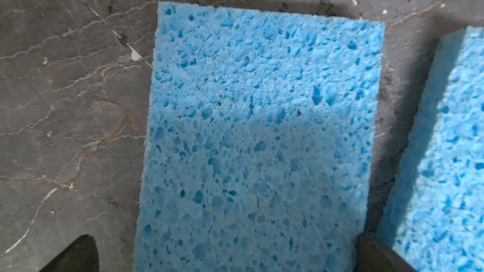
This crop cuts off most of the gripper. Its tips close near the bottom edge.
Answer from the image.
Am I, at my fingertips, closer than 0.015 m to the light blue sponge at (258, 162)? True or false?

False.

